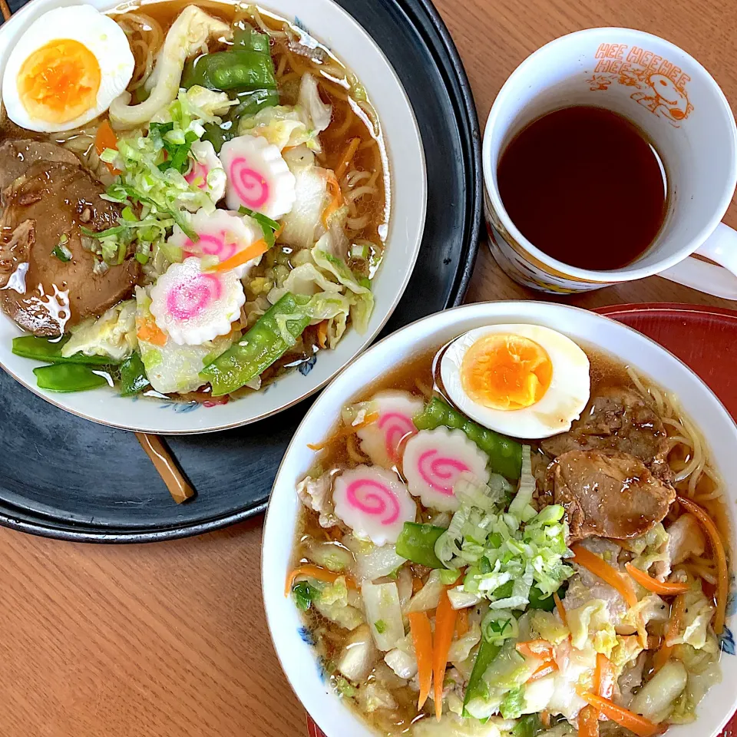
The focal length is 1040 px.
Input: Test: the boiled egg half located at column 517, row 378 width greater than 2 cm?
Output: yes
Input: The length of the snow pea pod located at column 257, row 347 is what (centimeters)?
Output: 4.7
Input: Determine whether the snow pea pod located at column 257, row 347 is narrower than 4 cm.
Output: yes
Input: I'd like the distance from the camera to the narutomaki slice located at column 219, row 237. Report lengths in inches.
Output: 15.8
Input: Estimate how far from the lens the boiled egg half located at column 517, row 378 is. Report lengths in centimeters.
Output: 37.7
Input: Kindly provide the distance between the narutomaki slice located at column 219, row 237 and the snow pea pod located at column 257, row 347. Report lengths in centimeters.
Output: 4.5
